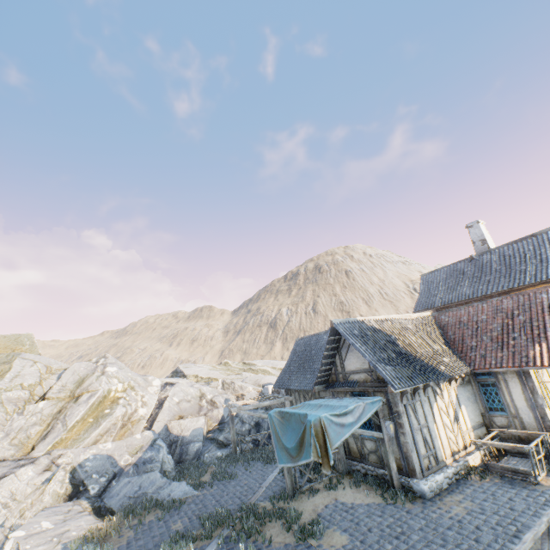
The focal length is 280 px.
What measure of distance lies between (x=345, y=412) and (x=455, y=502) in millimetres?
4103

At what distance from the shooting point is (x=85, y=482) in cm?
1312

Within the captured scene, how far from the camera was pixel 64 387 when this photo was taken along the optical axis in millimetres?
18375

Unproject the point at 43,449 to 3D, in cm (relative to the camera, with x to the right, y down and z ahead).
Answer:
(-1203, 909, 1429)

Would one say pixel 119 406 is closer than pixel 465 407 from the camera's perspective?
No

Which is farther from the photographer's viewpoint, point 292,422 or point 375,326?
point 375,326

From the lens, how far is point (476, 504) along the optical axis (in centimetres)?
840

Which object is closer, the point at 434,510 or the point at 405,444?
the point at 434,510

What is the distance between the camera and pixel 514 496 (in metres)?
8.48

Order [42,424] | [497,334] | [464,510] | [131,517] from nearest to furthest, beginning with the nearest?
1. [464,510]
2. [131,517]
3. [497,334]
4. [42,424]

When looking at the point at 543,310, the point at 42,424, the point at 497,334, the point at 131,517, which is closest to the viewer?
the point at 131,517

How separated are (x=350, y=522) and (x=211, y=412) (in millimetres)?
14623

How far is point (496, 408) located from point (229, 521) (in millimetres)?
11687

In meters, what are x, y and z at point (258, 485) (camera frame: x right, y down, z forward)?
(-0.74, 9.29, 12.16)

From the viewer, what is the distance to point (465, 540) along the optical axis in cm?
697

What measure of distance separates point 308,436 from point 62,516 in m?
10.4

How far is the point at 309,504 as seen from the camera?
390 inches

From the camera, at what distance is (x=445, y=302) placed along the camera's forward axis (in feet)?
61.2

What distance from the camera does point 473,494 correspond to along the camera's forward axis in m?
8.91

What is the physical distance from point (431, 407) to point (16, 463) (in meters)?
19.7

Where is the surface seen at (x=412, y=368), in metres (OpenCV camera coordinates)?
(5.62, 3.80, 11.21)

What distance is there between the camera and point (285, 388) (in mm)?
16984

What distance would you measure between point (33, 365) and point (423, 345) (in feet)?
84.3
